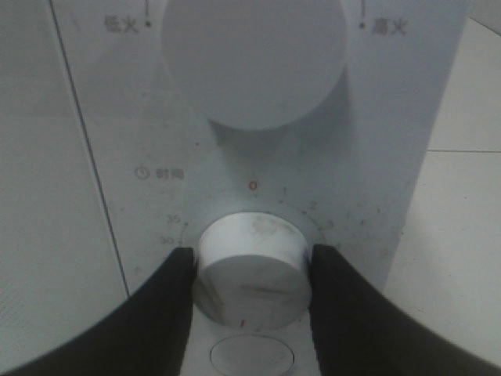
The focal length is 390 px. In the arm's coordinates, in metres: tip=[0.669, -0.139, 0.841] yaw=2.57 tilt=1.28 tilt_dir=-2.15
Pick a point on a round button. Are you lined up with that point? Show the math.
Round button: at (252, 359)
Where the gripper would land if lowered straight down: (250, 273)
Error right in the image ~ 0.003 m
Error up in the image ~ 0.007 m, after correcting for the viewing angle (in raw pixels, the point is below the landing spot)
Image right, in the arm's axes = (cos(yaw), sin(yaw)) = (cos(2.57), sin(2.57)) = (-0.841, 0.541)
Image up, in the arm's axes = (-sin(yaw), cos(yaw)) = (-0.541, -0.841)
Move = error right * image right + error up * image up = 0.003 * (-0.841, 0.541) + 0.007 * (-0.541, -0.841) = (-0.006, -0.004) m
Target = tip + move = (0.669, -0.139) + (-0.006, -0.004) = (0.663, -0.143) m
Length of the move = sqrt((-0.006)**2 + (-0.004)**2) = 0.007 m
Lined up (within 0.02 m)? 0.007 < 0.02, so yes
